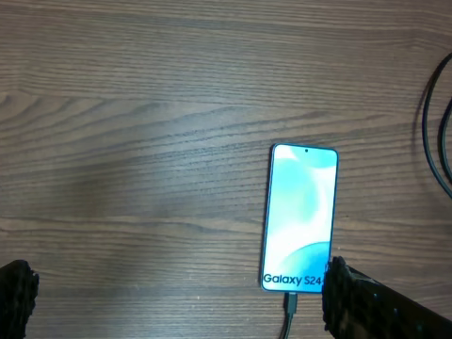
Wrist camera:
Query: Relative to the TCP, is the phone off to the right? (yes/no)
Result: Yes
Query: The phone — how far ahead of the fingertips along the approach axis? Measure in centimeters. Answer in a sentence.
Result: The approach-axis offset between the TCP and the phone is 21.1 centimetres.
